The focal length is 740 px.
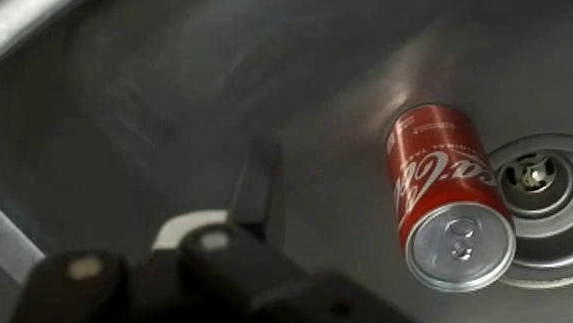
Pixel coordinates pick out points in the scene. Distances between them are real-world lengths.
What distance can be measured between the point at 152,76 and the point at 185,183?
69 mm

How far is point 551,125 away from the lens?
1.414 feet

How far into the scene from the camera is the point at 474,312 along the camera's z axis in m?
0.494

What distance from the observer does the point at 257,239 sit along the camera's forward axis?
0.121 metres

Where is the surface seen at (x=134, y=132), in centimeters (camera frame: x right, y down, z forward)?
(-8.5, -1.7, 42.3)

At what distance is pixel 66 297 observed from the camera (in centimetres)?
10.6

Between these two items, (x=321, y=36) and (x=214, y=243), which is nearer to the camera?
(x=214, y=243)

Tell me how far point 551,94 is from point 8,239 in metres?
0.297

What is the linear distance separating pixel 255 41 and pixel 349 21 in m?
0.053

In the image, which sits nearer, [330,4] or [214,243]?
[214,243]

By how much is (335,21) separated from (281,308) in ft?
1.035

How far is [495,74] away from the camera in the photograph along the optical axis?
0.416 m

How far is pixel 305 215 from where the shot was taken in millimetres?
457

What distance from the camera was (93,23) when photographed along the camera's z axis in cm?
39.8

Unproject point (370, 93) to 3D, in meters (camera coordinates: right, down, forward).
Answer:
(0.049, -0.040, 0.426)

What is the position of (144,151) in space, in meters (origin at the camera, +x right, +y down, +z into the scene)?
(-0.080, -0.006, 0.428)

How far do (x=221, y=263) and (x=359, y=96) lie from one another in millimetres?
322

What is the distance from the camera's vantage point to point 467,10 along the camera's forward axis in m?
0.386

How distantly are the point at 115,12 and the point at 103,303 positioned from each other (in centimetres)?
31.3

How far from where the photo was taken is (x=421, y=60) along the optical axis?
0.411 metres
